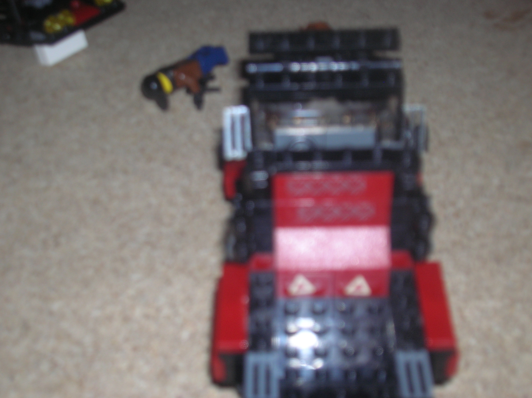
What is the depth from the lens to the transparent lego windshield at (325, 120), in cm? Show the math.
Edge pixels: (251, 125), (402, 122)
Physical size across the view ≈ 4.5 cm
Apparent size = sqrt((402 - 251)^2 + (125 - 122)^2) = 151 px
Focal length ≈ 830 px
Distance from the camera = focal length * physical size / apparent size = 830 * 4.5 / 151 = 24.7 cm
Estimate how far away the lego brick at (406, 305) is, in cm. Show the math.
Edge pixels: (399, 270), (410, 349)
Physical size across the view ≈ 2.3 cm
Apparent size = sqrt((410 - 399)^2 + (349 - 270)^2) = 80 px
Distance from the camera = focal length * physical size / apparent size = 830 * 2.3 / 80 = 23.9 cm
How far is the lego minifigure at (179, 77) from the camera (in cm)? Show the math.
Edge pixels: (143, 95), (225, 51)
Physical size across the view ≈ 4.1 cm
Apparent size = sqrt((225 - 143)^2 + (95 - 51)^2) = 93 px
Distance from the camera = focal length * physical size / apparent size = 830 * 4.1 / 93 = 36.6 cm
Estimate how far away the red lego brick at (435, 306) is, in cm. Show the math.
Edge pixels: (427, 262), (442, 350)
Physical size across the view ≈ 2.5 cm
Apparent size = sqrt((442 - 427)^2 + (350 - 262)^2) = 89 px
Distance from the camera = focal length * physical size / apparent size = 830 * 2.5 / 89 = 23.3 cm
